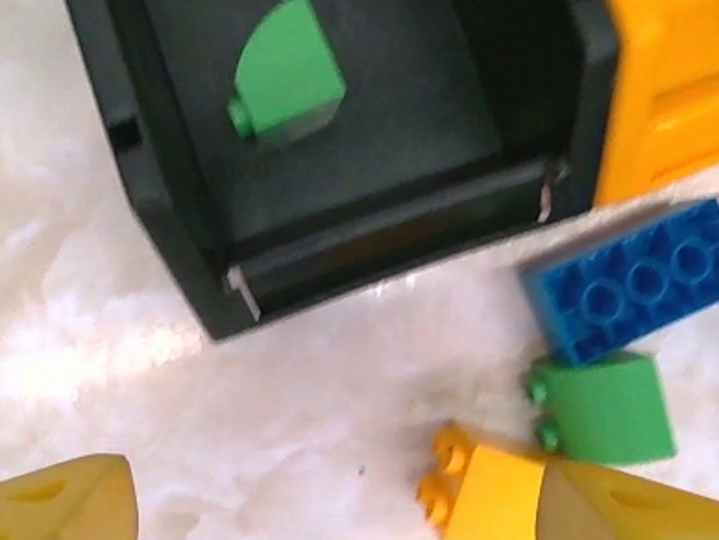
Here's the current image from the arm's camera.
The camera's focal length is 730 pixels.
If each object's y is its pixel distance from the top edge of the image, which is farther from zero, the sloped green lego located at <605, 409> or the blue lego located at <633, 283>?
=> The sloped green lego.
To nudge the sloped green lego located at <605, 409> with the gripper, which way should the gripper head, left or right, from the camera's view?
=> Right.
